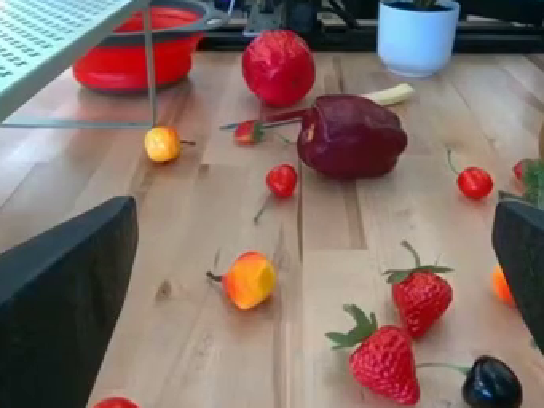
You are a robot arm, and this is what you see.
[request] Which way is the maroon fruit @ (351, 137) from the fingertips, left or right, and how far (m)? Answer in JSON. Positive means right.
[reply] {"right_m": 0.054}
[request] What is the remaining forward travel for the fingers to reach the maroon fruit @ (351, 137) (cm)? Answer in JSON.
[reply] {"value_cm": 29.4}
